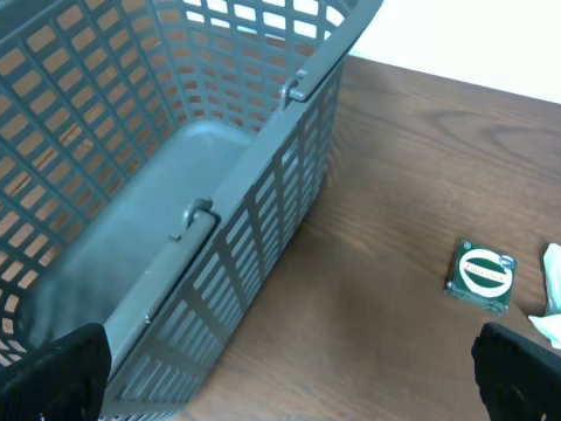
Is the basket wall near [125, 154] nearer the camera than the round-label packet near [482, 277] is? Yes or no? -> no
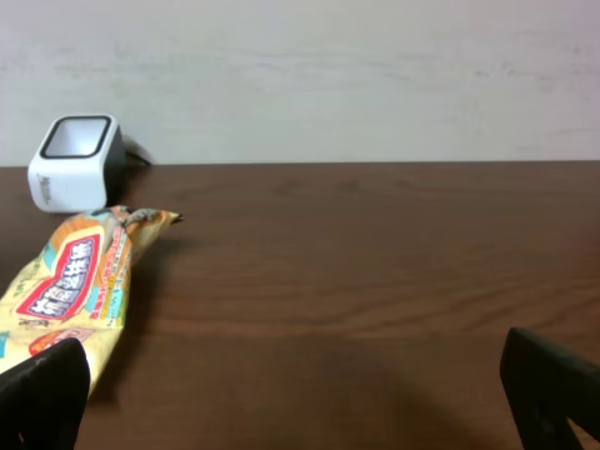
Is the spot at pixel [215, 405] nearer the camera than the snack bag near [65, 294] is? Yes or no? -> yes
